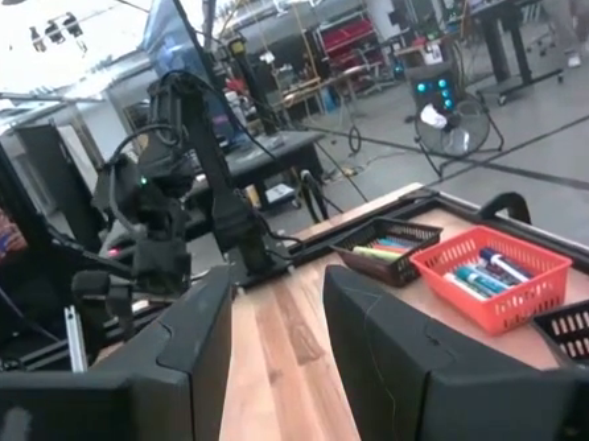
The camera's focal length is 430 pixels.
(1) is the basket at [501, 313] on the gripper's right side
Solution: Yes
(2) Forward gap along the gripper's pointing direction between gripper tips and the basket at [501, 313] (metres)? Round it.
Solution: 0.29 m
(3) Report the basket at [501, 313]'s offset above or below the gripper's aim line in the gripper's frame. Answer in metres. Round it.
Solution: 0.21 m down
